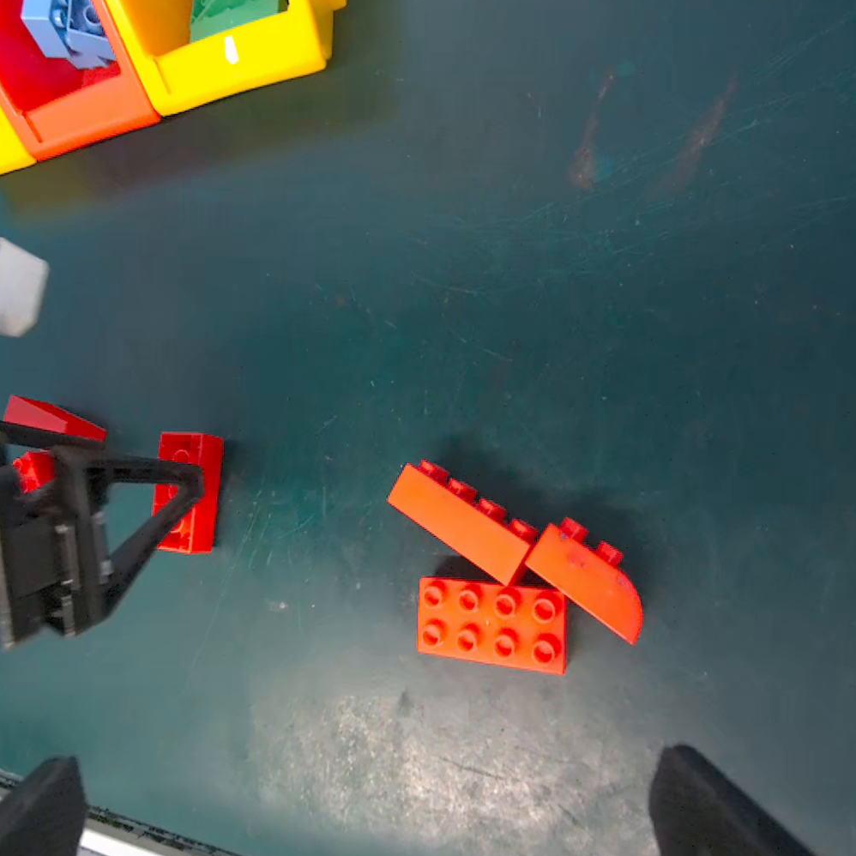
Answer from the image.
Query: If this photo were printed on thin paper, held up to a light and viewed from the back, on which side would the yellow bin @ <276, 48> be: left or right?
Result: Right.
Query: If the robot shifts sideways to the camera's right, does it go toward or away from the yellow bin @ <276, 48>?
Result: Away from.
